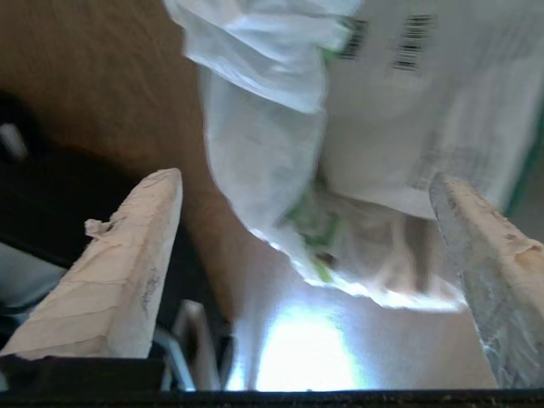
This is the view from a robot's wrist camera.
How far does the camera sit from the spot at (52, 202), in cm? 38.7 cm
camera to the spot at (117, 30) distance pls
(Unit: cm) 41.6 cm
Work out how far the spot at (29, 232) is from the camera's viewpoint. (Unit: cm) 35.0 cm
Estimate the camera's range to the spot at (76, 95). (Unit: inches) 18.7 in
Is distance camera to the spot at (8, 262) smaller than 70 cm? yes
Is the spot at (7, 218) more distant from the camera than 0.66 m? no
